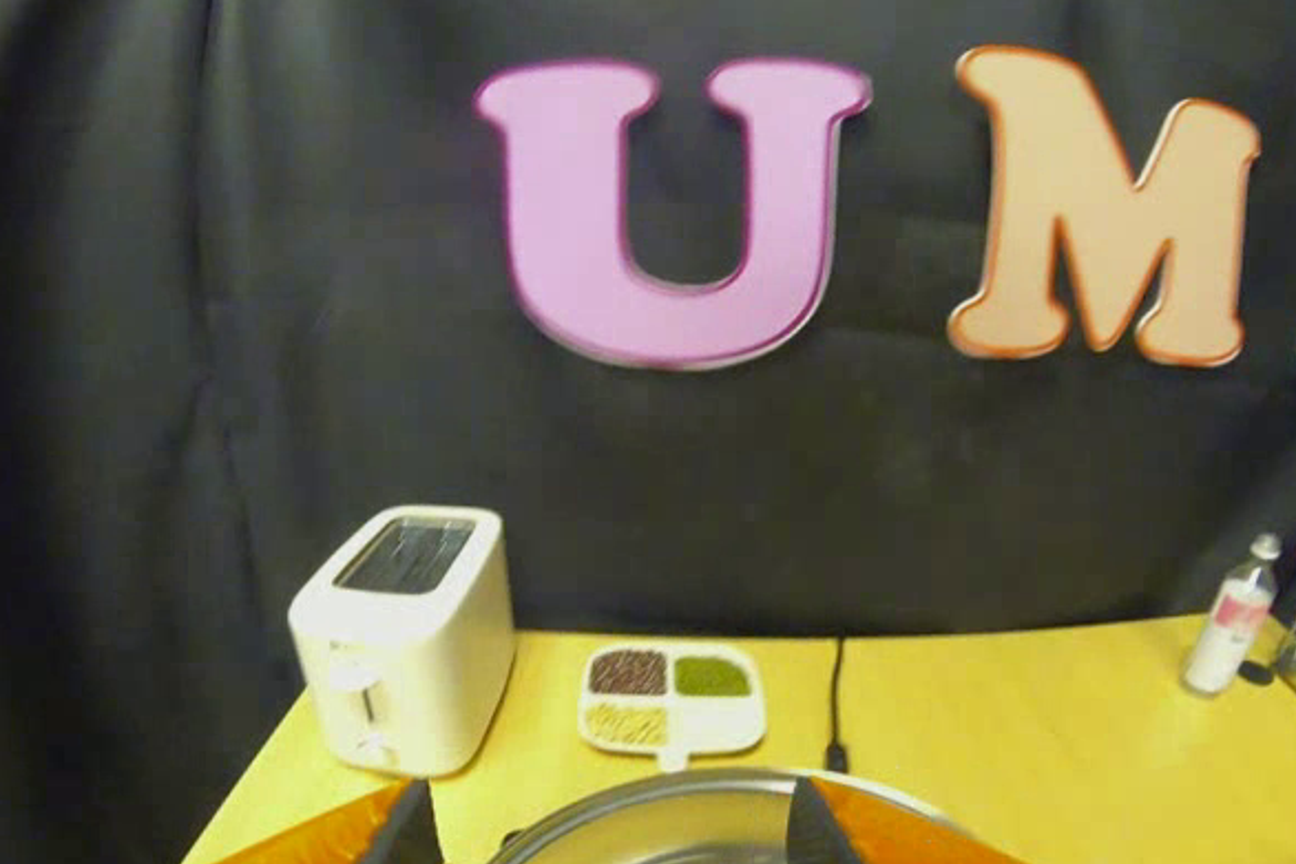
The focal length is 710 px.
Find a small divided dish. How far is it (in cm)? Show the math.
Location: (675, 708)
Edges: (580, 703), (764, 709)
Span in the image = √((764 - 580)² + (709 - 703)²) = 184 px
True span ≈ 15.2 cm
Depth = focal length × true span / span in the image = 710 × 15.2 / 184 = 58.7 cm
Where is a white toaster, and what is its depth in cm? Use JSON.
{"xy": [401, 615], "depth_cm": 44.9}
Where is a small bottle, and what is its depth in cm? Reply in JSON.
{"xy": [1197, 670], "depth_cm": 49.1}
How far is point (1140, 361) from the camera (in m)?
0.498
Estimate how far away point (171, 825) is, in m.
0.572
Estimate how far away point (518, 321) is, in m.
0.560
